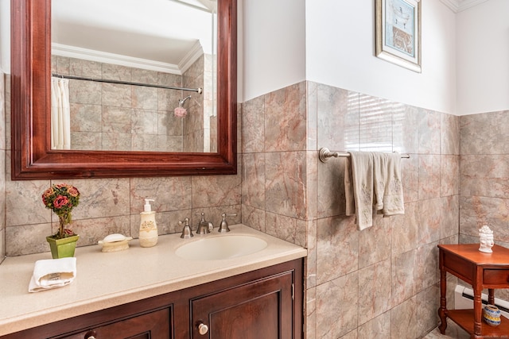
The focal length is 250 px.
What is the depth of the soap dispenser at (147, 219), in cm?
123.7
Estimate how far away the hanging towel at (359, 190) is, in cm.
124.9
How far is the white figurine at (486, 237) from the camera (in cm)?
169.3
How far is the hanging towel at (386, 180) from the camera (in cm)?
137.3
